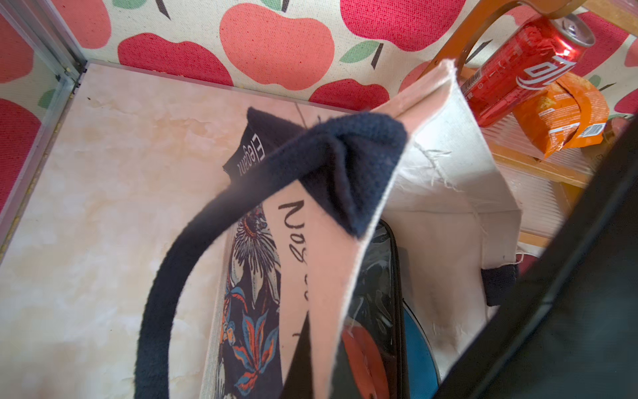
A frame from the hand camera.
Operator: Which sits in front relative to the camera, the spot at (86, 299) or the spot at (119, 191)?
Robot: It looks like the spot at (86, 299) is nearer.
Operator: I'd like the distance from the camera to the spot at (125, 279).
Robot: Somewhere near 0.272 m.
Operator: How far apart, point to point, are the spot at (125, 279) and the spot at (134, 91)?
Robot: Around 0.271 m.
Operator: Checking: how far is the spot at (167, 227) from my camera right now?
Robot: 0.304 m or so.
